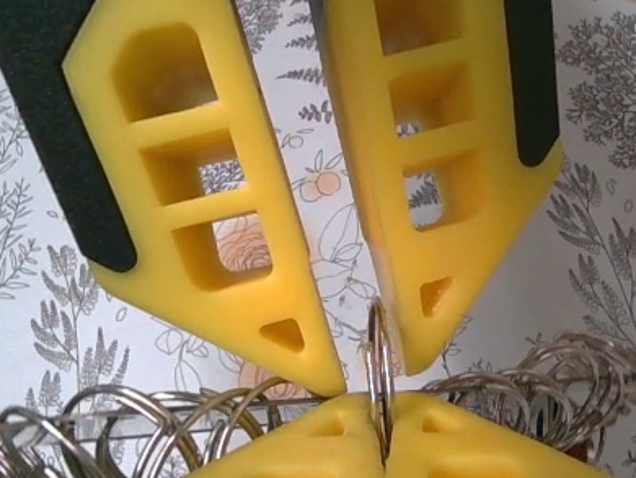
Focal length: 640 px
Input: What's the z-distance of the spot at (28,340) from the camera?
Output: 9.7 inches.
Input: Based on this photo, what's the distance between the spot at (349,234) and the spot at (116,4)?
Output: 7.3 inches.
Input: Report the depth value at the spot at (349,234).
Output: 10.0 inches.
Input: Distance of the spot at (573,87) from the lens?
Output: 10.7 inches.
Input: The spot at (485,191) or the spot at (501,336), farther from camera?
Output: The spot at (501,336).
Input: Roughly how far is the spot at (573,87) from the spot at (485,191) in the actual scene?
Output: 8.5 inches.
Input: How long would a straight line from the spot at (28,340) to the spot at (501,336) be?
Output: 6.9 inches.
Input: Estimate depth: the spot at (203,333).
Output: 3.5 inches.
